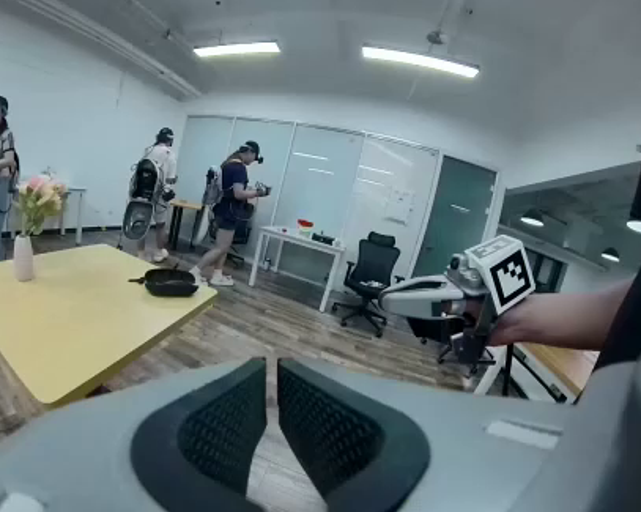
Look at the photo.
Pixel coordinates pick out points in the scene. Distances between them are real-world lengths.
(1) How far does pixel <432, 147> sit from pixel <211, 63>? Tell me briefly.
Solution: The distance of pixel <211, 63> from pixel <432, 147> is about 4.19 metres.
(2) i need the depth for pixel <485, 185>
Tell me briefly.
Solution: In camera coordinates, pixel <485, 185> has a depth of 3.39 metres.
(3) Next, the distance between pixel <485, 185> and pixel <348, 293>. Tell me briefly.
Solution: Pixel <485, 185> and pixel <348, 293> sit about 2.74 metres from each other.
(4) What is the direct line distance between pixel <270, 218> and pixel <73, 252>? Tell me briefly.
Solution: The distance separating pixel <270, 218> and pixel <73, 252> is roughly 3.28 metres.
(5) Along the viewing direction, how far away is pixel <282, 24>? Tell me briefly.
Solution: The camera sees pixel <282, 24> at a depth of 2.41 metres.
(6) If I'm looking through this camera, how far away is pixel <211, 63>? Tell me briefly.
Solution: The camera is separated from pixel <211, 63> by 3.38 metres.
